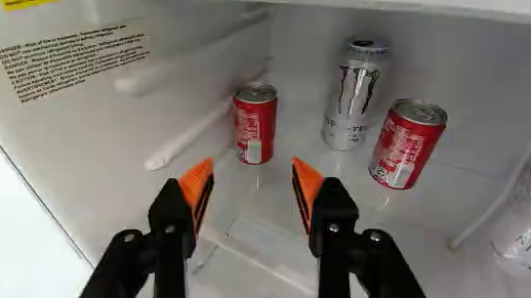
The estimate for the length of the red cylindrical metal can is 4 inches.
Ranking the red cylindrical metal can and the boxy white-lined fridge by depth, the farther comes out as the red cylindrical metal can.
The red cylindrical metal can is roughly 2 inches across.
